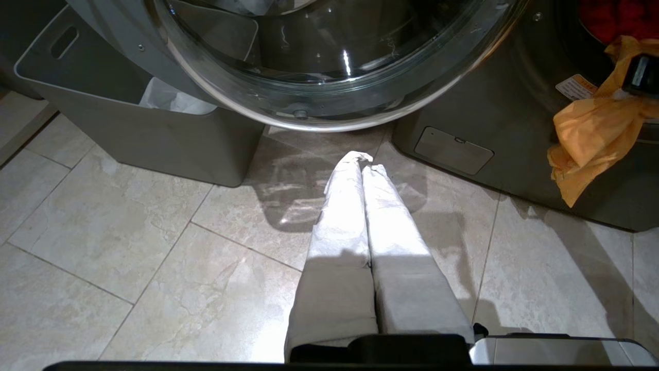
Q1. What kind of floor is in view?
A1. Light stone-look tiles

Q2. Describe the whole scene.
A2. A round, glass-fronted appliance door hangs open at the top, above a pale tiled floor. A grey bin with something white inside stands on the left, and a dark gripper holds an orange cloth on the right. Two long, white-covered gripper fingers reach up from the bottom of the view.

Q3. distance from camera to the grey bin at [128, 118]?
A3. Approximately 62 centimeters.

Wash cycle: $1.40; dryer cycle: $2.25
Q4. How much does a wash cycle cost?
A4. A wash cycle costs $1.40.

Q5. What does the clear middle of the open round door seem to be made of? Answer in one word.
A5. Glass

